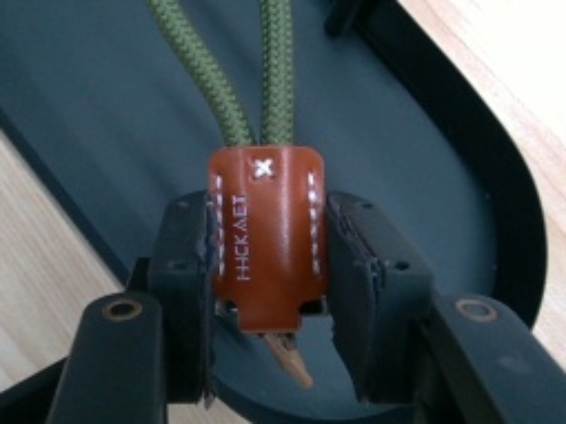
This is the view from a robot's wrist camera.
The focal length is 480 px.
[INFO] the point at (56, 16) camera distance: 20 cm
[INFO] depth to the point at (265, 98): 9 cm
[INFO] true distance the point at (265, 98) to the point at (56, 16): 16 cm
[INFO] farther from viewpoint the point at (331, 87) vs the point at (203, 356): the point at (331, 87)
